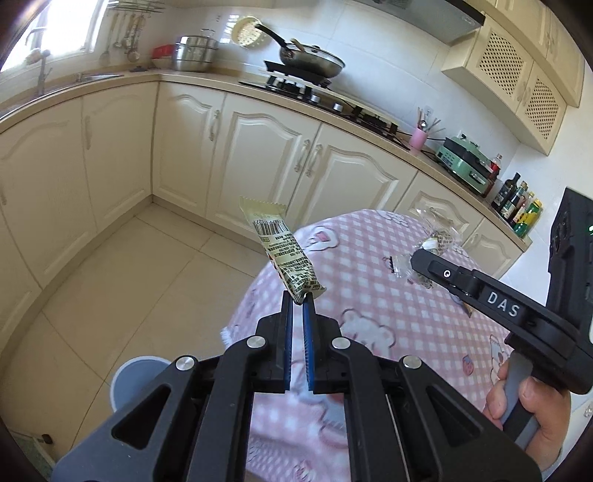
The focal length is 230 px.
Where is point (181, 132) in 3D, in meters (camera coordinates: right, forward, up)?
(-0.548, 0.906, 0.521)

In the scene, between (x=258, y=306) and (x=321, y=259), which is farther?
(x=258, y=306)

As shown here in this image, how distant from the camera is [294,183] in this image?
3.093 feet

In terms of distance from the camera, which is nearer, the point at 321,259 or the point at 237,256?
the point at 321,259

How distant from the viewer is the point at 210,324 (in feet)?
2.81

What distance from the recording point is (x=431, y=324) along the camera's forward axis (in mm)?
247

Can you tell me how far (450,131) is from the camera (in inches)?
41.75

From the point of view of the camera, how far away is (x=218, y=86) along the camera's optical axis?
743mm

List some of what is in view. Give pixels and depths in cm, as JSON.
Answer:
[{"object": "pink-checked table", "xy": [374, 296], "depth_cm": 25.3}, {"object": "cream snack wrapper", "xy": [281, 248], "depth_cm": 14.7}, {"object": "grey bin", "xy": [133, 378], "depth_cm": 43.9}]

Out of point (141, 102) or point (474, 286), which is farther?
point (141, 102)

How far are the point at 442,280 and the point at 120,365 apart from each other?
970 millimetres

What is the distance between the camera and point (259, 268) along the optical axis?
1169mm

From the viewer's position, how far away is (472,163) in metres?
0.78

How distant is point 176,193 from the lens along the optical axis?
3.719 ft

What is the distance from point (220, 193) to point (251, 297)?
822 mm

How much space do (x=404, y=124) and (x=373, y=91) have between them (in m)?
0.27

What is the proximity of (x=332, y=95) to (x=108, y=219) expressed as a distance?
1213 mm

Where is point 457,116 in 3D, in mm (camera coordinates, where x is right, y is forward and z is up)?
(992, 990, 770)
